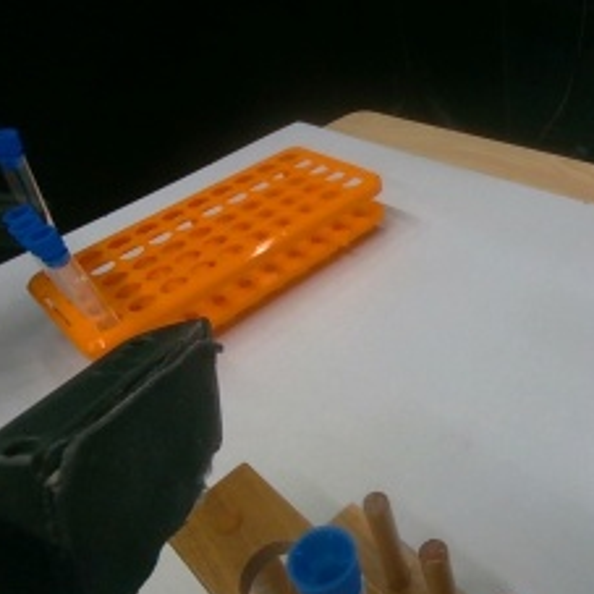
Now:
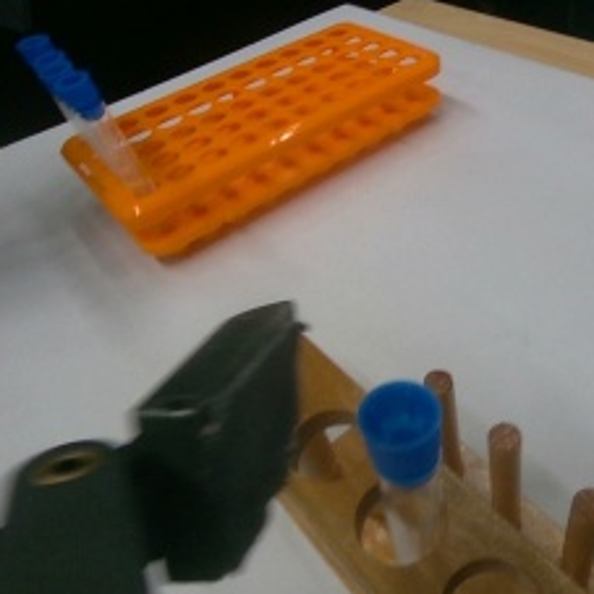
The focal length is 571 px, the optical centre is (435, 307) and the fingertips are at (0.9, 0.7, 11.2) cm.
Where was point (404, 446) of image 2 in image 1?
[328, 585]
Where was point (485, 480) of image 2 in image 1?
[423, 592]
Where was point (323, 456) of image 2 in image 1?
[276, 581]
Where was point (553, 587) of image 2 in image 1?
out of view
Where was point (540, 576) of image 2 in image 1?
out of view
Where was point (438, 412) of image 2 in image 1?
[356, 550]
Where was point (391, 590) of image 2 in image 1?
out of view
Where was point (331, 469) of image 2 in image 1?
[285, 593]
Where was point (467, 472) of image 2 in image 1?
[413, 580]
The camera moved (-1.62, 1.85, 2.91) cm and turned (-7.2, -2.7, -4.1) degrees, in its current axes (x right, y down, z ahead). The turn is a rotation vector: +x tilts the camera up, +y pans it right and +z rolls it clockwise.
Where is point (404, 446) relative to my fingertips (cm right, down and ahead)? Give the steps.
Same point in image 1: (328, 585)
Lens distortion: small
With the camera's turn undone = (328, 585) rotated by (7.2, 2.7, 4.1) degrees = (344, 492)
Disparity in x = 344 - 404 = -60 px
Pixels from centre = 344 - 435 = -91 px
Depth = (focal length * move right - pixels from centre * move ahead) / disparity = (571 * (-1.62) - (-91) * 2.91) / (-60) = (-925.02 - (-264.81)) / (-60) = -660.21 / (-60) = 11.0 cm
Right of the camera = (x - centre x) * depth / focal length = (404 - 435) * 11.0 / 571 = -0.6 cm
Down from the camera = (y - centre y) * depth / focal length = (446 - 307) * 11.0 / 571 = 2.7 cm
Offset = (right, down, depth) - fingertips = (-0.6, 2.7, 11.0) - (0.9, 0.7, 11.2) = (-1.5, 2.0, -0.2) cm
Would closing now pinch that exact spot? no
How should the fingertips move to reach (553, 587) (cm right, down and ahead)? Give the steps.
Same point in image 1: out of view, so can't triangulate
Estimated depth ≈ 12.4 cm
Right of the camera = (x - centre x) * depth / focal length = (553 - 435) * 12.4 / 571 = 2.6 cm
Down from the camera = (y - centre y) * depth / focal length = (587 - 307) * 12.4 / 571 = 6.1 cm
Offset = (right, down, depth) - fingertips = (2.6, 6.1, 12.4) - (0.9, 0.7, 11.2) = (1.7, 5.4, 1.2) cm
Would closing now pinch that exact spot? no
